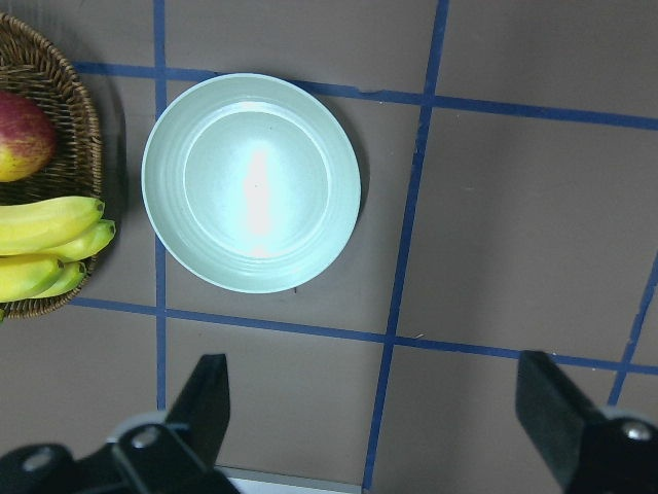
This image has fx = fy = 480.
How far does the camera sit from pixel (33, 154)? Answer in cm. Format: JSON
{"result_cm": 40.1}

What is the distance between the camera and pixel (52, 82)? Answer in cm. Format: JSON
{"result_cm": 42.5}

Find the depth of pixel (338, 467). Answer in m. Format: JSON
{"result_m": 0.547}

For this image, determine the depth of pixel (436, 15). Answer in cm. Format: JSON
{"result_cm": 40.1}

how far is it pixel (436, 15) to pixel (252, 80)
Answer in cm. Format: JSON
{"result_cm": 16.3}

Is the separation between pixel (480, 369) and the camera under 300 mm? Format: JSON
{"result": false}

